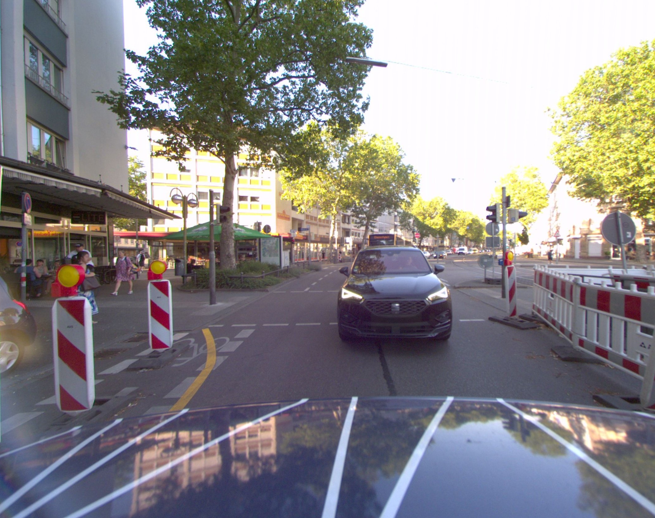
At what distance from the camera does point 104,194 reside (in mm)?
10142

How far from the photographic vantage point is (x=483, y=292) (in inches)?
395

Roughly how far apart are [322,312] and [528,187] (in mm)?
55017

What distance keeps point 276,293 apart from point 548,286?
8.99 metres

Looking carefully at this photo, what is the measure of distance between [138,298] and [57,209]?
1264 cm

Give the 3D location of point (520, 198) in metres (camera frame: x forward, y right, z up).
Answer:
(48.40, 35.59, 11.00)

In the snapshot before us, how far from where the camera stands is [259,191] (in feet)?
109

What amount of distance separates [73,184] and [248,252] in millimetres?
29719

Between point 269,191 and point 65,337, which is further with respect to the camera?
point 269,191

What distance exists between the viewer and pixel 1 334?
3.98 m

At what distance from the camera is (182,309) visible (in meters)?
8.68

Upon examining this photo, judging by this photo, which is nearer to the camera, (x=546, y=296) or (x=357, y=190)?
(x=546, y=296)

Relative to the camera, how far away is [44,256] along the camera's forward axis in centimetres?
4371

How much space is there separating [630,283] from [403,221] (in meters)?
72.9

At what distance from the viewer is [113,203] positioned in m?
12.2

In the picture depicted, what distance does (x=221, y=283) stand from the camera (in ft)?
37.4

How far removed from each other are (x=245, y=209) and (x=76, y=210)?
1944 cm

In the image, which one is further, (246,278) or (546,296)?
(246,278)

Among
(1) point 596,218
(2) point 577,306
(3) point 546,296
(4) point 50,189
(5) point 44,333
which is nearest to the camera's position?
(5) point 44,333

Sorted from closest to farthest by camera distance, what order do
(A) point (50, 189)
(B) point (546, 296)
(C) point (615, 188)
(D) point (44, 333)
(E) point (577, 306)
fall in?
(D) point (44, 333)
(E) point (577, 306)
(B) point (546, 296)
(A) point (50, 189)
(C) point (615, 188)

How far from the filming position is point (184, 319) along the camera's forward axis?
25.0 feet

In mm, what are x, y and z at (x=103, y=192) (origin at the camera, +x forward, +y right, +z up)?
(9887, -7182, 2148)

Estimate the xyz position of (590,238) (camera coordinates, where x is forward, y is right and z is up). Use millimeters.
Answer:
(37509, 38500, 3021)
